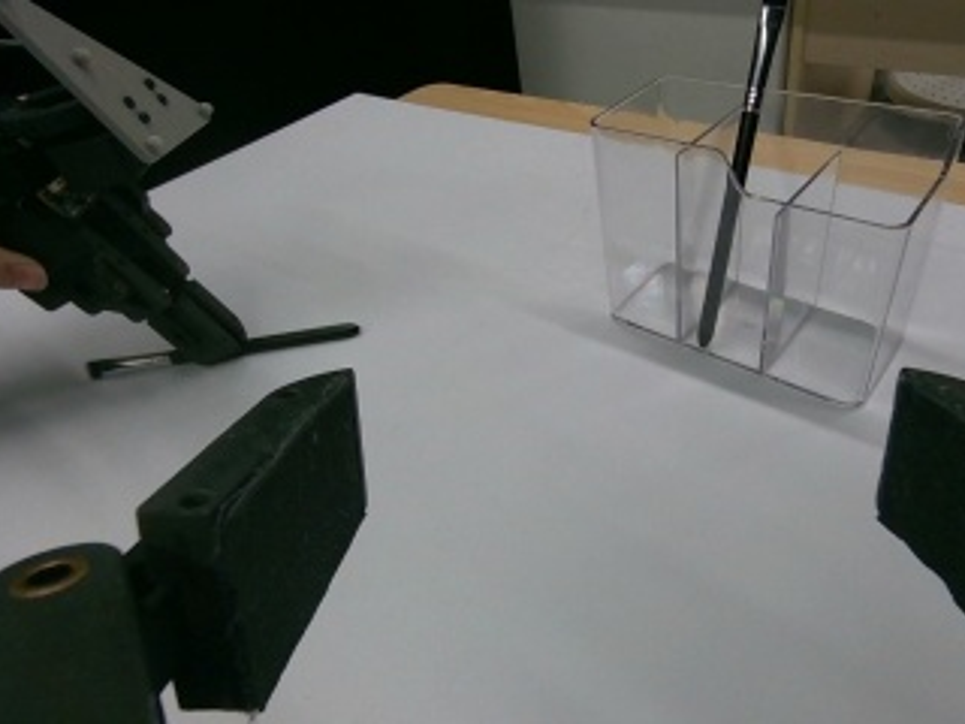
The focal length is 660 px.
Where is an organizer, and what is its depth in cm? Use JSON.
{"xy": [848, 158], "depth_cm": 26.4}
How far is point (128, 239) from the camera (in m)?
0.306
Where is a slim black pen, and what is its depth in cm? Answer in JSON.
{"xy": [722, 266], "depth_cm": 26.5}
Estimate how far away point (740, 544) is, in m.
0.228
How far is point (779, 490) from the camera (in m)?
0.243
